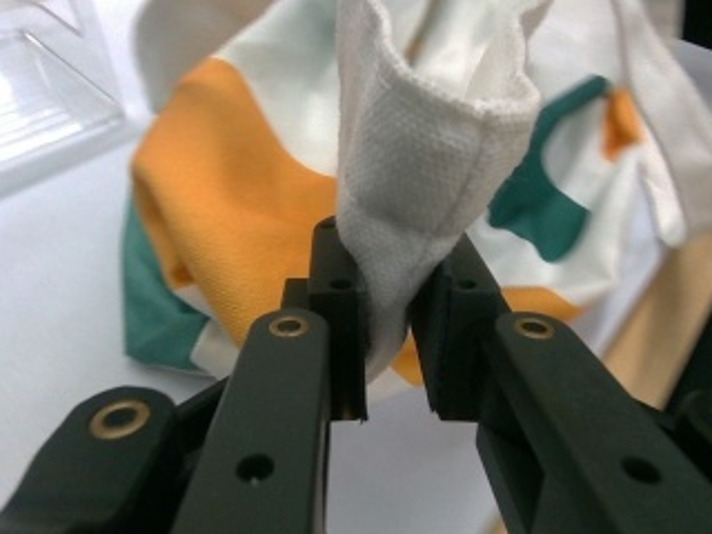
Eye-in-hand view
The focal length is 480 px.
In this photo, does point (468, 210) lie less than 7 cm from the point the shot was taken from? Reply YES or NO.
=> NO.
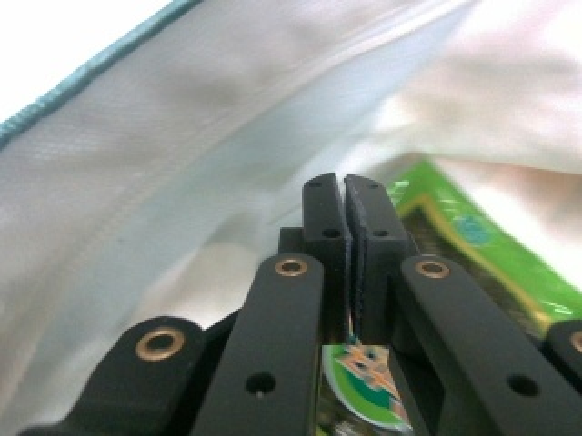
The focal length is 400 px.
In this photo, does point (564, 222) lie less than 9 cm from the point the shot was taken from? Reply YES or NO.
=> NO.
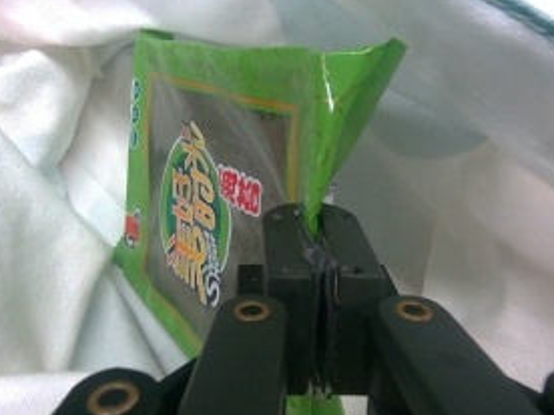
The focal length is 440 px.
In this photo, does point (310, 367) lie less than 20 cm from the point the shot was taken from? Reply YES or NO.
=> YES.
